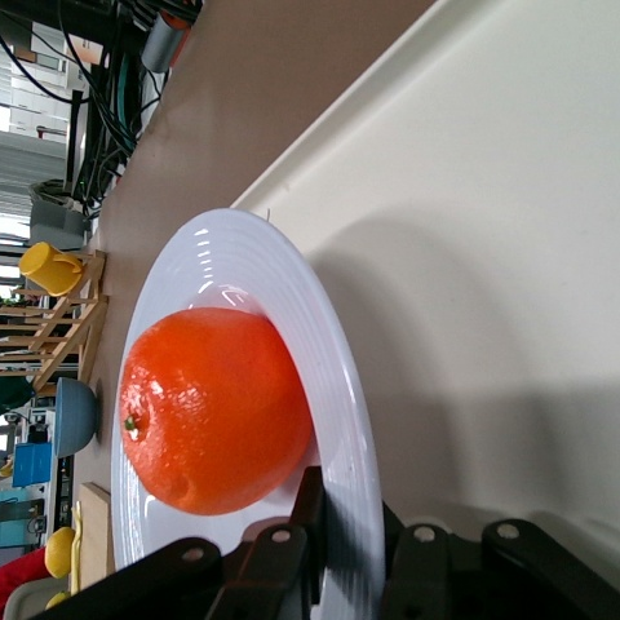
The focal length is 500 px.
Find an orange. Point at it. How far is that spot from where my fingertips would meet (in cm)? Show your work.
Where the fingertips would meet: at (342, 494), depth ≈ 16.4 cm
Orange: at (215, 425), depth ≈ 15.1 cm
Ahead = object depth - fingertip depth = 15.1 - 16.4 = -1.3 cm
Right of the fingertips ≈ -3.8 cm
Down from the fingertips ≈ -2.5 cm
Distance = sqrt(ahead^2 + right^2 + down^2) = sqrt((-1.3)^2 + (-3.8)^2 + (-2.5)^2) = 4.7 cm
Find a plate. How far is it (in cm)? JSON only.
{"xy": [226, 258], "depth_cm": 18.3}
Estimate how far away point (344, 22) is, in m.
0.241
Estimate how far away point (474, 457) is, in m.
0.154
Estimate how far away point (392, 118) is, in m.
0.199
